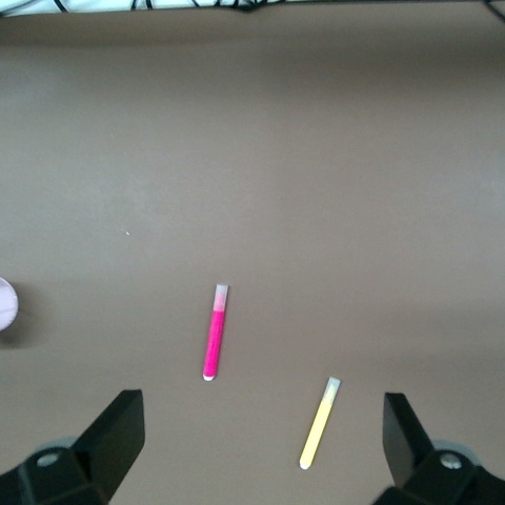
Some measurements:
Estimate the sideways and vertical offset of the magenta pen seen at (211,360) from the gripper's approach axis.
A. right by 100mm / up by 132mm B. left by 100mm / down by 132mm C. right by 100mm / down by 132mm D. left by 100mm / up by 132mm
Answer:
B.
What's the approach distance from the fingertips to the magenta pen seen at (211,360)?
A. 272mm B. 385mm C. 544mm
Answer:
B.
